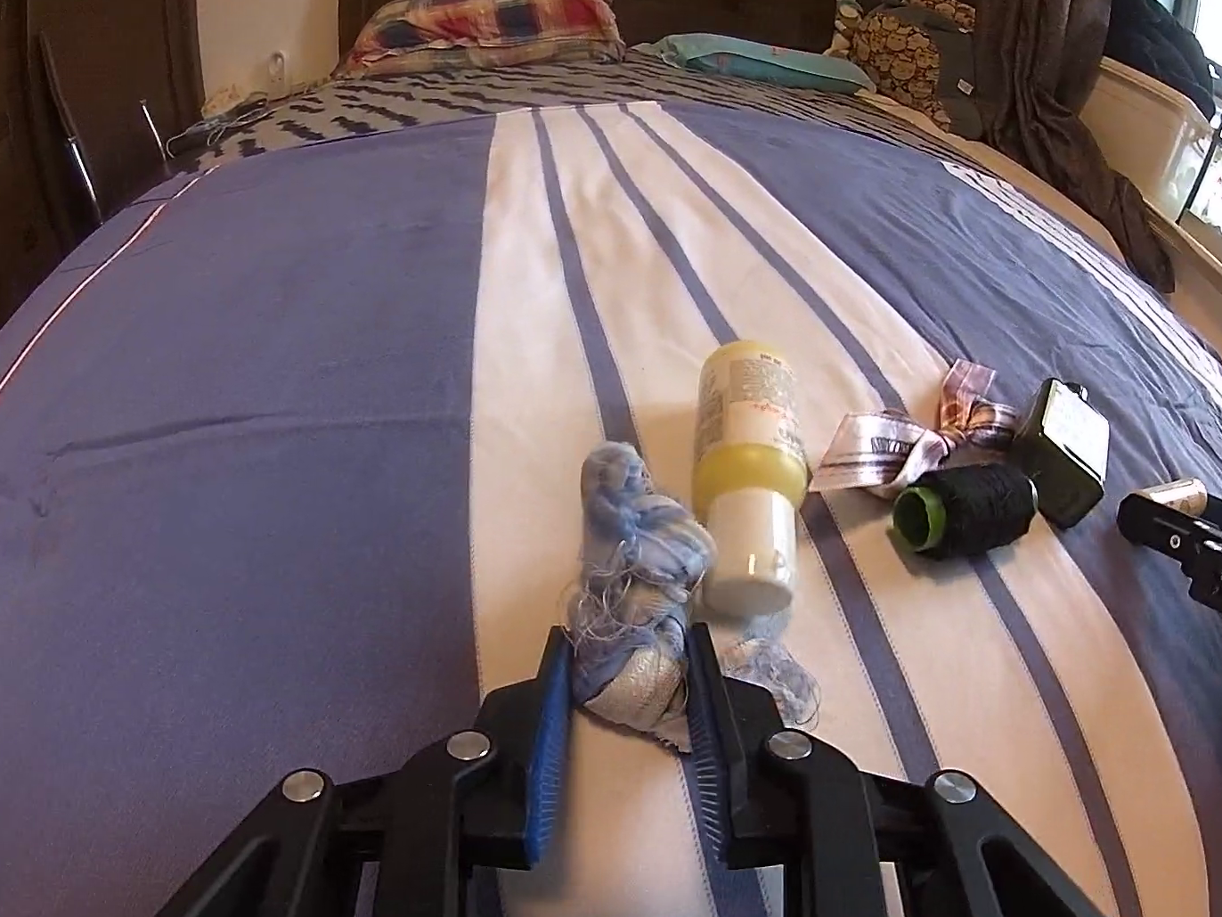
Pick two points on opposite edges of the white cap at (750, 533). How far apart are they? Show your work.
Real size: about 3.1 cm
Opposite edges: (748, 617), (752, 488)
Size in the image = sqrt((752 - 748)^2 + (617 - 488)^2) = 129 px
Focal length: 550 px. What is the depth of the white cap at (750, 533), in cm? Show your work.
Distance from the camera = focal length * real size / size in the image = 550 * 3.1 / 129 = 13.2 cm
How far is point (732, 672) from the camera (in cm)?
11.6
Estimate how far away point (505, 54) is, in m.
0.89
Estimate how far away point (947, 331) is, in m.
0.24
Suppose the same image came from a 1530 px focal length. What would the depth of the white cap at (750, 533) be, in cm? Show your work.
Distance from the camera = focal length * real size / size in the image = 1530 * 3.1 / 129 = 36.8 cm
